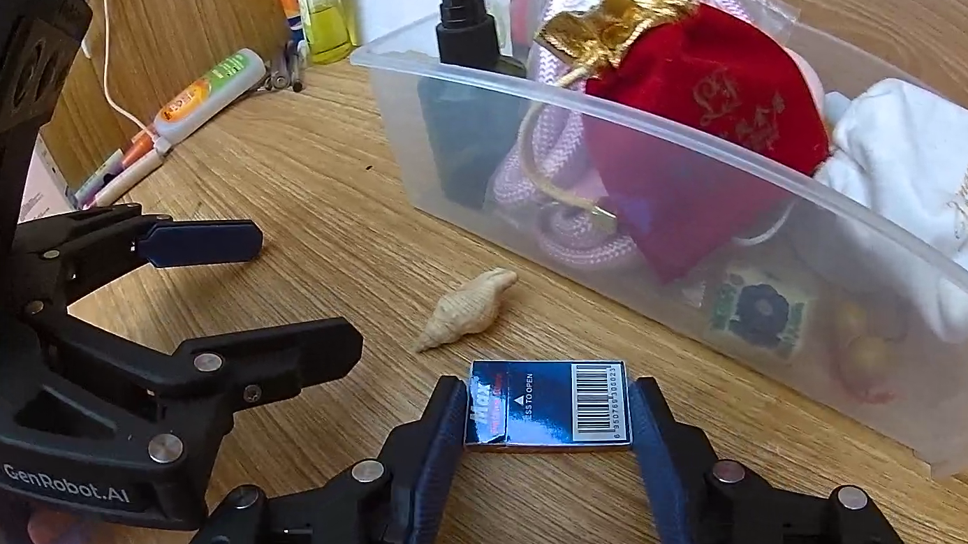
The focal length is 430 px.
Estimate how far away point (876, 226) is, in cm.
6.9
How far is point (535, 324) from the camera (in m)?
0.145
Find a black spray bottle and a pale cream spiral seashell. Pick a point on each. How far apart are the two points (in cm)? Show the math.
Black spray bottle: at (467, 28), depth ≈ 12.6 cm
Pale cream spiral seashell: at (471, 308), depth ≈ 13.4 cm
Difference in the image plane ≈ 9.4 cm
Depth difference = 13.4 - 12.6 = 0.8 cm
Straight-line distance = √(difference in the image plane² + depth difference²) = √(9.4² + 0.8²) = 9.4 cm
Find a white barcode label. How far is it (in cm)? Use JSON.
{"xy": [596, 402], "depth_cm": 12.0}
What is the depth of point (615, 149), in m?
0.098
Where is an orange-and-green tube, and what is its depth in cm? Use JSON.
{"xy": [208, 96], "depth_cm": 24.4}
